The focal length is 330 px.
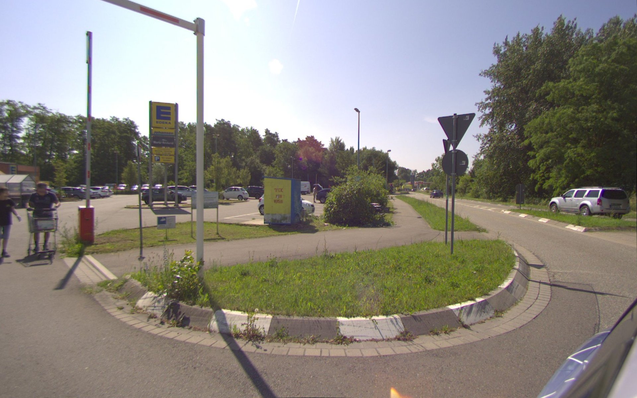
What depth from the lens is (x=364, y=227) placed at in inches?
612

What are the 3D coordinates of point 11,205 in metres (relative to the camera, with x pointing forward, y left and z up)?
(7.96, 7.31, -0.24)

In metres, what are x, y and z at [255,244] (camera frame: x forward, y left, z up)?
(10.04, 1.79, -1.45)

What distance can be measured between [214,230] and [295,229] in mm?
3307

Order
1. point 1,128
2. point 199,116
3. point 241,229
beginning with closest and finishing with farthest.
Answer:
point 199,116, point 241,229, point 1,128

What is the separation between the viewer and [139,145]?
384 inches

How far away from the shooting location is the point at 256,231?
13457 mm

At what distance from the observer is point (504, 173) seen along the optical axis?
42.0m

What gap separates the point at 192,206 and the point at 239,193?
2608 cm

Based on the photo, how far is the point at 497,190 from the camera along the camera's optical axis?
47.2 m

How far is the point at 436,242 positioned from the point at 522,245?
271 centimetres

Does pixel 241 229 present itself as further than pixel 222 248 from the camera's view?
Yes

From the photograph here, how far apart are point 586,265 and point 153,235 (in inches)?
482

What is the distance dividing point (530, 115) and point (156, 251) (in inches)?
1509

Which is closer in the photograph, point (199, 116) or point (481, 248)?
point (199, 116)

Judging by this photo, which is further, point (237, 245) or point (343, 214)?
point (343, 214)

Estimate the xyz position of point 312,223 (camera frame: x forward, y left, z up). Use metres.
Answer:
(16.62, 0.09, -1.35)

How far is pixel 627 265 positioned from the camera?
7.06 meters

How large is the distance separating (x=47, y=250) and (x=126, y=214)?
13.3 meters

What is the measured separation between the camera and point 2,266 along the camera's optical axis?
6968 millimetres

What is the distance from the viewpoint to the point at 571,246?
9.47 meters

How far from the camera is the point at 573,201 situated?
66.8 feet

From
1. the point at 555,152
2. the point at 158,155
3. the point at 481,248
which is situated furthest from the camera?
the point at 555,152
